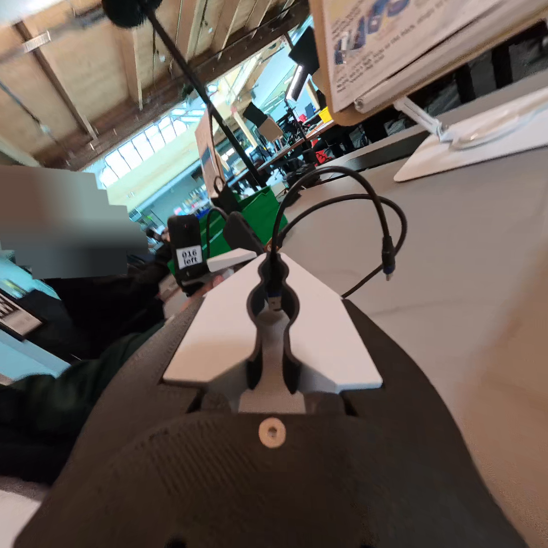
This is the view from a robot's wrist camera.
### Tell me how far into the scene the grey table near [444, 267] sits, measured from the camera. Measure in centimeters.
around 21.7 cm

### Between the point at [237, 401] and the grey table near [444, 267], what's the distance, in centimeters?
around 24.8 cm

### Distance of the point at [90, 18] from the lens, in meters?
around 2.560 m

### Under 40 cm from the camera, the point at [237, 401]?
yes

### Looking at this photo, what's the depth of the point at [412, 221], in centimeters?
around 29.7 cm

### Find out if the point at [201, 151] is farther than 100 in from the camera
no

